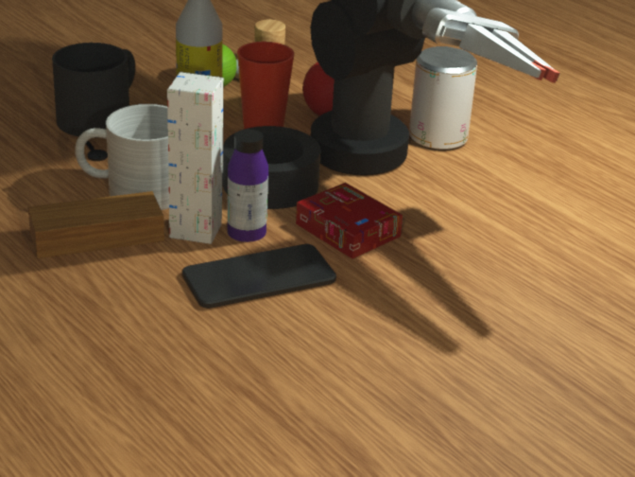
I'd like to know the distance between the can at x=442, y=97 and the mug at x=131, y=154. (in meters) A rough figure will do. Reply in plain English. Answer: It comes to 0.4 metres.
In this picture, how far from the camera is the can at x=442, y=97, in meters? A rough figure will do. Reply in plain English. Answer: Estimated at 1.5 metres.
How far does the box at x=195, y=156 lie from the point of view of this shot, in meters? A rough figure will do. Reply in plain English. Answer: About 1.3 metres from the camera.
